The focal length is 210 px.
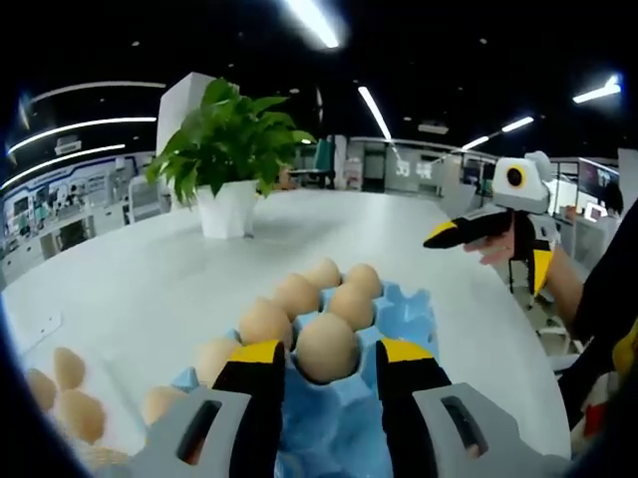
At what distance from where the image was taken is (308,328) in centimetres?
12.6

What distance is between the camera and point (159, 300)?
0.688 feet

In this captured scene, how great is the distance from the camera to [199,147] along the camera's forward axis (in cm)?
29.8

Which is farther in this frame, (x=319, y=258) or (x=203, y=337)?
(x=319, y=258)

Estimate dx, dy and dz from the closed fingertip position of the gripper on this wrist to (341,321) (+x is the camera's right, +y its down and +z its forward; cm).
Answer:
(1.3, 0.1, 0.9)

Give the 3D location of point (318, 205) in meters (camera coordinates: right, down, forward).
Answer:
(-0.032, -0.158, 0.886)

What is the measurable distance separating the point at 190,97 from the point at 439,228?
342.7 centimetres

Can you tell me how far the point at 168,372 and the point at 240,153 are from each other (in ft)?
1.192

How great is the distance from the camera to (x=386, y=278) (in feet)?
0.988

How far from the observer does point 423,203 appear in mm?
1130

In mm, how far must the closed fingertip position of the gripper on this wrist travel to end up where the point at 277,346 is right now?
36

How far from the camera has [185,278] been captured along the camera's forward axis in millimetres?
271

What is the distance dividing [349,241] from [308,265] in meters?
0.145

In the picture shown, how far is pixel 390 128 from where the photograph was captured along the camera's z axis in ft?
16.202

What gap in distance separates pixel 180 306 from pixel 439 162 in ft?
19.804

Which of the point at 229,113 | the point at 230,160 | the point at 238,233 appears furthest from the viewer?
the point at 238,233

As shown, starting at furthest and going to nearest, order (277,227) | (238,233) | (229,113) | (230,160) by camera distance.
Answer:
(277,227)
(238,233)
(230,160)
(229,113)

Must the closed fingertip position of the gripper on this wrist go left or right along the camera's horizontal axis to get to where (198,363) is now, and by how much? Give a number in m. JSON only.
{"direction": "left", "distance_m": 0.072}

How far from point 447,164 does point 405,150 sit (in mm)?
1219

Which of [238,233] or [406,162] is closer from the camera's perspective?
[238,233]

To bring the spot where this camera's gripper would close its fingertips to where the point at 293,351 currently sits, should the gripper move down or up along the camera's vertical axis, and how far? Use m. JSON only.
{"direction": "down", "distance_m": 0.025}

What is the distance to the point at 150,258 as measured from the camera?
1.064 feet

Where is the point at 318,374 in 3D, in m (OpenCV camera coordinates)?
(-0.005, 0.078, 0.108)

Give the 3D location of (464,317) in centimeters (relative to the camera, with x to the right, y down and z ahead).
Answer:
(16.5, 8.9, 20.3)

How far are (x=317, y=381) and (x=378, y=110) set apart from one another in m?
5.189

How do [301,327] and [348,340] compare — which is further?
[301,327]

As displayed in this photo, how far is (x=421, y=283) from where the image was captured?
11.22 inches
